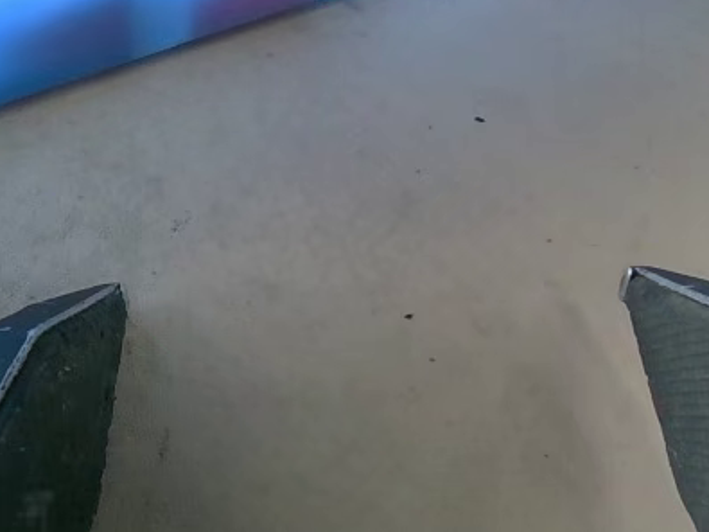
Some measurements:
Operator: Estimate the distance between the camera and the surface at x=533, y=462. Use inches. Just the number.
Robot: 4.2
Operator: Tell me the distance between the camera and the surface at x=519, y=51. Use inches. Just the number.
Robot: 6.2
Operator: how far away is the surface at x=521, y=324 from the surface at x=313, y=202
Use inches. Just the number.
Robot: 1.6
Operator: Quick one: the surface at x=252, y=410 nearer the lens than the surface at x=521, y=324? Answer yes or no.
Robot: Yes.
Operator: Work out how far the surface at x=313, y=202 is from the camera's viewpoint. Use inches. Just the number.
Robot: 4.7
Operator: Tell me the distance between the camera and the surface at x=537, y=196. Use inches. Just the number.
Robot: 5.2
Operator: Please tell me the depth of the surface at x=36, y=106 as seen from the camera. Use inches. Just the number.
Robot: 4.8
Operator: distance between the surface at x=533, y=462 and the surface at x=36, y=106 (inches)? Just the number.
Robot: 4.0
